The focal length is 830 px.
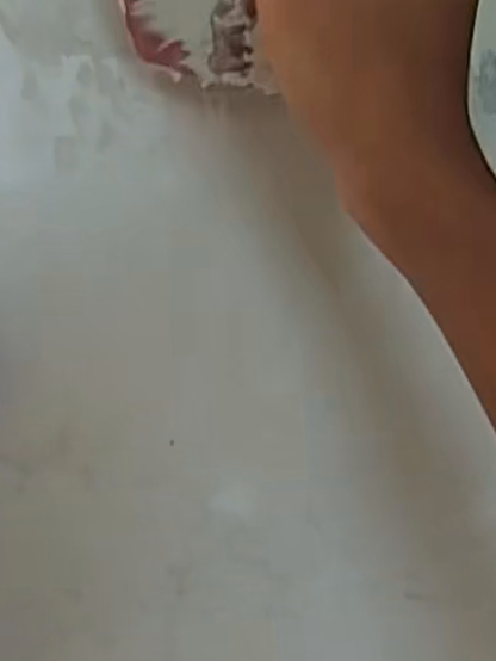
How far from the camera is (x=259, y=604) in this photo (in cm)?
38.0

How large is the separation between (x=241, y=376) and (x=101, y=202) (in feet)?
0.313

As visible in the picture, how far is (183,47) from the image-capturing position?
29.8cm

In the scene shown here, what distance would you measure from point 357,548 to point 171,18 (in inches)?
9.78

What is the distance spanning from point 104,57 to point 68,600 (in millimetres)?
221

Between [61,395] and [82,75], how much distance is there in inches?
4.91

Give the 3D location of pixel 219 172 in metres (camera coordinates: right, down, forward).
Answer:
(-0.012, -0.065, 0.339)

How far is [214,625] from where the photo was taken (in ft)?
1.223

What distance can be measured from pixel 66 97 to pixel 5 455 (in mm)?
141

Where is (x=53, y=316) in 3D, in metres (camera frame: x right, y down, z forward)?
(-0.077, -0.005, 0.324)

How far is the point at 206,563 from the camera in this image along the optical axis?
1.204 feet

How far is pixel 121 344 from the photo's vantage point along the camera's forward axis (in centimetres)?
33.6

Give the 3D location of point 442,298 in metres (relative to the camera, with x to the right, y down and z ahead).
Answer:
(0.061, -0.010, 0.265)

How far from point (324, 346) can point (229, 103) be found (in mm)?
111

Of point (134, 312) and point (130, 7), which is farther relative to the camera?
point (134, 312)

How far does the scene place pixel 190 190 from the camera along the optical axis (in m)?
0.337

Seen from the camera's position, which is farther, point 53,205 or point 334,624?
point 334,624

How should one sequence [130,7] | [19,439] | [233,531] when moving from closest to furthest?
[130,7] → [19,439] → [233,531]

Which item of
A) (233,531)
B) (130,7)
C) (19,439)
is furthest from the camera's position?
(233,531)

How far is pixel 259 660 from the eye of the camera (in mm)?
385

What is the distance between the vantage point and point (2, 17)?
29.8cm

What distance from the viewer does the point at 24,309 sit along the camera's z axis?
31.8cm

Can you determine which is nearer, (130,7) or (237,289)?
(130,7)
